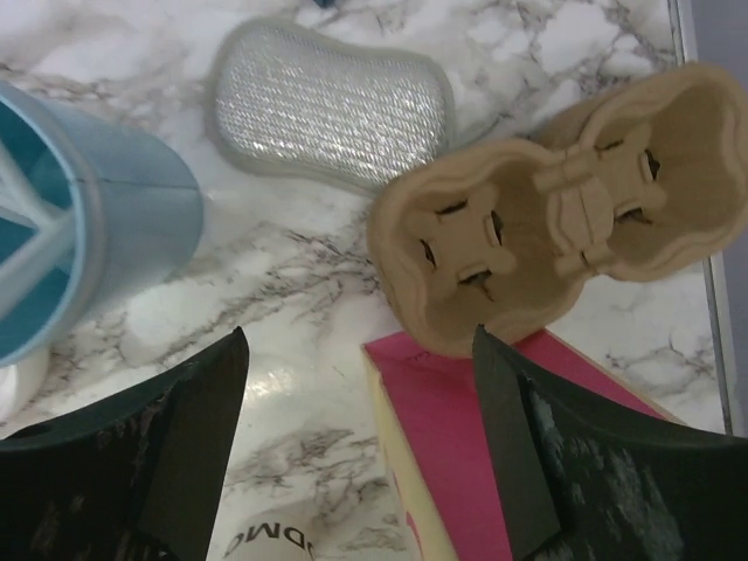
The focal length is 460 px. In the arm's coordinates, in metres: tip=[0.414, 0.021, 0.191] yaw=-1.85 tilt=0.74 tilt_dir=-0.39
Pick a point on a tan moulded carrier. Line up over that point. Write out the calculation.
Tan moulded carrier: pixel (629, 189)
Where the gripper would land: (342, 276)
Error right in the picture ≈ 0.177 m
Error up in the picture ≈ 0.057 m
Picture right, in the arm's axes = (cos(yaw), sin(yaw)) = (cos(-1.85), sin(-1.85)) = (-0.276, -0.961)
Picture up, in the arm's axes = (-sin(yaw), cos(yaw)) = (0.961, -0.276)
Move = error right × picture right + error up × picture up = 0.177 × (-0.276, -0.961) + 0.057 × (0.961, -0.276) = (0.006, -0.186) m
Target = tip + move = (0.414, 0.021) + (0.006, -0.186) = (0.420, -0.165) m
Distance to move = √(0.006² + (-0.186)²) = 0.186 m
Already lined up (within 0.02 m)? 0.186 ≥ 0.02, so no
